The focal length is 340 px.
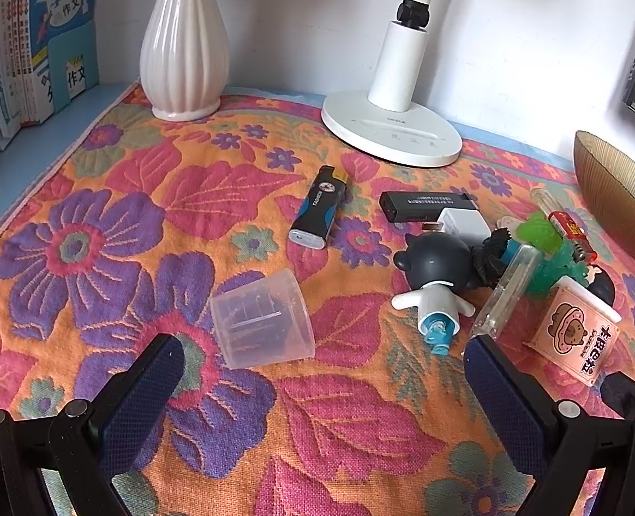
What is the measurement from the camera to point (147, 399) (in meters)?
0.079

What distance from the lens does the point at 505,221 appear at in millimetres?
244

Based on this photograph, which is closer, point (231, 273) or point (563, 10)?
point (231, 273)

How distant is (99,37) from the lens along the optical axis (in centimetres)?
32.7

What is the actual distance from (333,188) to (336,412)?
0.150 m

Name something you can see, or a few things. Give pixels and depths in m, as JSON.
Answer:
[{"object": "floral cloth", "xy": [107, 214], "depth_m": 0.184}]

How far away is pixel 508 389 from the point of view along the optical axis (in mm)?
75

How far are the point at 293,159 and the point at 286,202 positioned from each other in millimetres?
58

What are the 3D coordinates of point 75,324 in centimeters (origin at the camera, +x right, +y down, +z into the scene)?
(-12.0, 3.4, 13.2)

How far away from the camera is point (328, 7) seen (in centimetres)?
33.0

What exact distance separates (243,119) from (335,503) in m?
0.311

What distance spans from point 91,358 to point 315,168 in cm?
20.8

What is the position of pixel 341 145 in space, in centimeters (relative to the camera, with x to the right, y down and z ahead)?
(2.2, -10.3, 29.5)

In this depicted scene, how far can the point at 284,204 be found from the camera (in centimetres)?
22.4

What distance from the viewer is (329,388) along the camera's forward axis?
0.142 m

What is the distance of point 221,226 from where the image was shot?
198 millimetres

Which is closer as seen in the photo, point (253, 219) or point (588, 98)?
point (253, 219)

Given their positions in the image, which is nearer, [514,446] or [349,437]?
[514,446]
